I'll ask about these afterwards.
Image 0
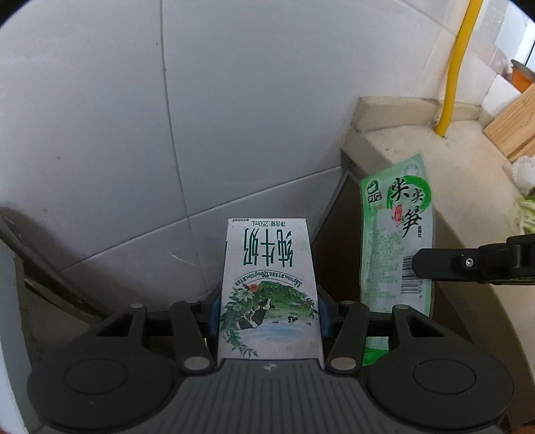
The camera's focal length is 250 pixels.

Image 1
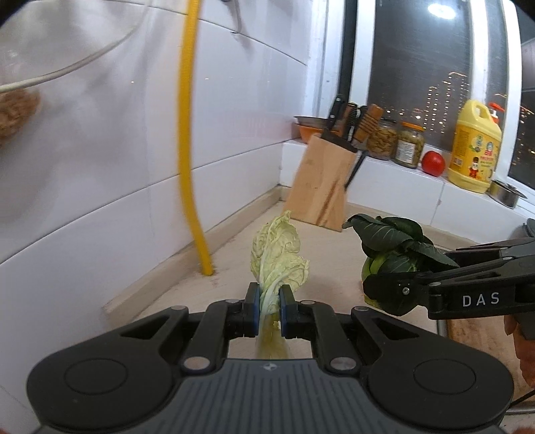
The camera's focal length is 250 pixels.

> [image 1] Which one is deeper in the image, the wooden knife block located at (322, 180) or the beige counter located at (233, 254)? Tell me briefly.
The wooden knife block, I'd say.
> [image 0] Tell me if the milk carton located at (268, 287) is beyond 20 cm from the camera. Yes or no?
No
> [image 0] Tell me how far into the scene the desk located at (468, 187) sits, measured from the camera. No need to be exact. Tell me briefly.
It's 24 cm away.
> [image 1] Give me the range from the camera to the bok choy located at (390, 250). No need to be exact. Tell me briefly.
17 cm, roughly.
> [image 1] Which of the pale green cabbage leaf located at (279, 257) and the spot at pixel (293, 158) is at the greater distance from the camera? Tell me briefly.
The more distant is the spot at pixel (293, 158).
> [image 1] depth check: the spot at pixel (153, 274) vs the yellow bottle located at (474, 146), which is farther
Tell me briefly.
Probably the yellow bottle located at (474, 146).
